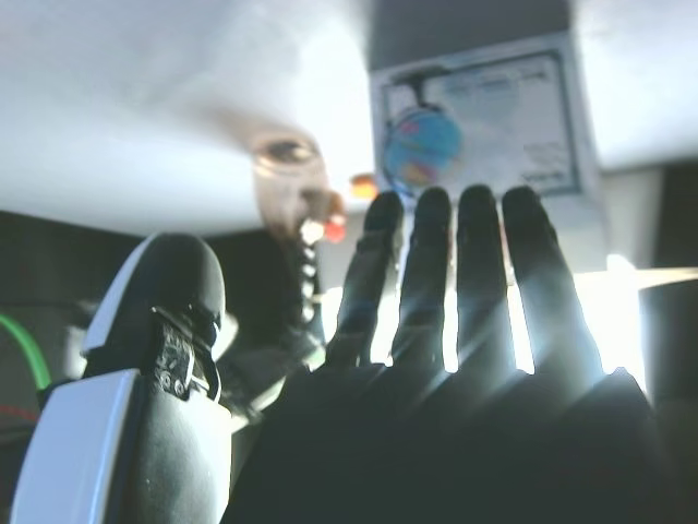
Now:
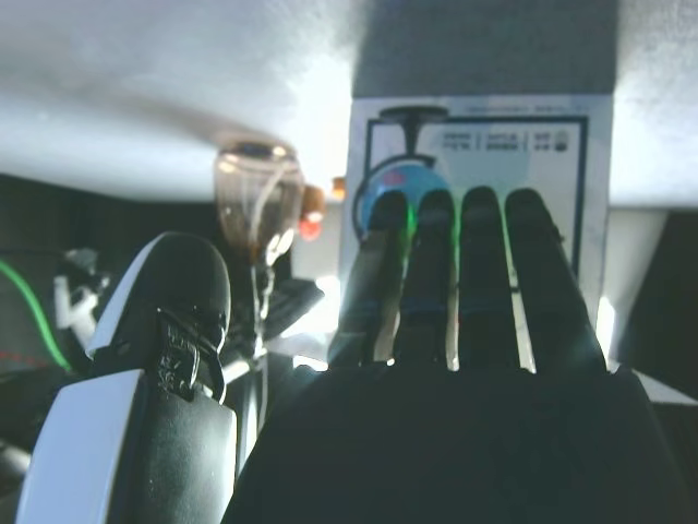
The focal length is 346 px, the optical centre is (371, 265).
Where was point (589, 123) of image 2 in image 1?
[561, 55]
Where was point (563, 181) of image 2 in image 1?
[548, 100]
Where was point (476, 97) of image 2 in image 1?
[465, 52]
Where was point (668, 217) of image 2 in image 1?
[665, 175]
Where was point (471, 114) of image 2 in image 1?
[464, 64]
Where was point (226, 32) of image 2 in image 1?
[271, 20]
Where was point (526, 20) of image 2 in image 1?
out of view
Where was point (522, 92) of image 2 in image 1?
[502, 40]
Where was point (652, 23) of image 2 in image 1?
out of view
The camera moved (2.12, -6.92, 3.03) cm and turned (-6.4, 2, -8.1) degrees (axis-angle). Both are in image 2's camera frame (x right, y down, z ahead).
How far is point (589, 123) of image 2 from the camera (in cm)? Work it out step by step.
In image 1: (561, 55)
Lens distortion: too large to triangulate
Depth: about 17.6 cm
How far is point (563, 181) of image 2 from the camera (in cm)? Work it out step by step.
In image 1: (548, 100)
Lens distortion: small
With the camera's turn undone = (548, 100) rotated by (6.4, -2, 8.1) degrees = (568, 81)
Parallax in y = 81 - 181 = -100 px
Pixels from centre = 81 - 265 = -184 px
Depth = (focal length * move down - pixels from centre * move ahead) / parallax = (346 * (-6.92) - (-184) * 3.03) / (-100) = (-2394.32 - (-557.52)) / (-100) = -1836.8 / (-100) = 18.4 cm
